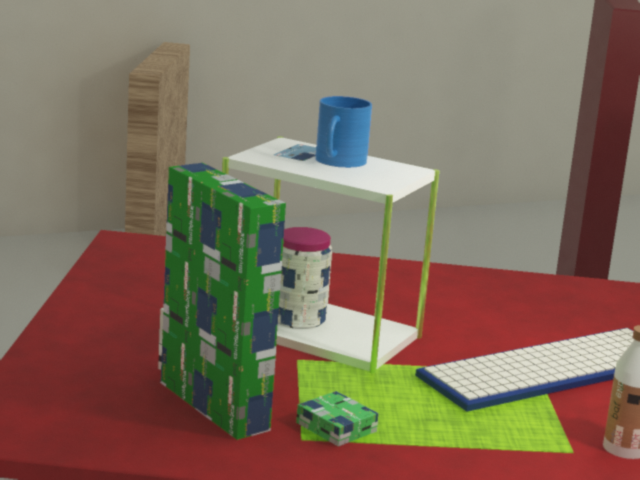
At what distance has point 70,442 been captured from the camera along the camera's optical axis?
1728mm

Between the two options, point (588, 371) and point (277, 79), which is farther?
point (277, 79)

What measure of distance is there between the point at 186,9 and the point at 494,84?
125.1cm

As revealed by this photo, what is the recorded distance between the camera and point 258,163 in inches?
79.33

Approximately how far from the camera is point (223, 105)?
4.522m

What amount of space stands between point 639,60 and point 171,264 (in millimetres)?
1458

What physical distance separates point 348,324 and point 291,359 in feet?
0.485

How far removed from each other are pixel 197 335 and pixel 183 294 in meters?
0.061

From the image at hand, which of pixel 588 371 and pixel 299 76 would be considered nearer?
pixel 588 371

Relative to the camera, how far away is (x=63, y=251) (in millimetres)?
4269

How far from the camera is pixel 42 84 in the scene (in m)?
4.244

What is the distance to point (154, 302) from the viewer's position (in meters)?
2.202

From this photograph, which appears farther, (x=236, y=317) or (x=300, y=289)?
(x=300, y=289)

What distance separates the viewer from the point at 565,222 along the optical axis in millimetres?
3319

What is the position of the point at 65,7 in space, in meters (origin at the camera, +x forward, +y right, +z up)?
(4.192, -0.809, 0.739)

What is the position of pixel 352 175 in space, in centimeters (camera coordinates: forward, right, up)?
(199.1, 4.9, 9.7)

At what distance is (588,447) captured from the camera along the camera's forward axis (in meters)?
1.823
